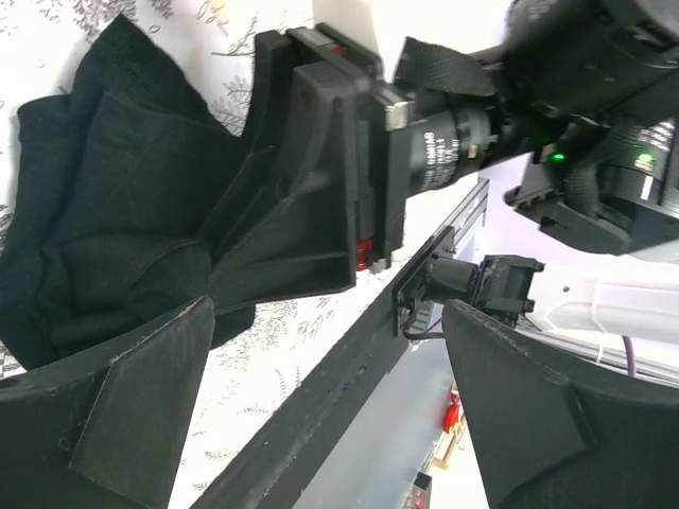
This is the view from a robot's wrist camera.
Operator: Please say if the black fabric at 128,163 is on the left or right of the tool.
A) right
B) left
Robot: B) left
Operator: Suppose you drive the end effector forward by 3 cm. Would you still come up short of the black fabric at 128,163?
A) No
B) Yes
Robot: B) Yes
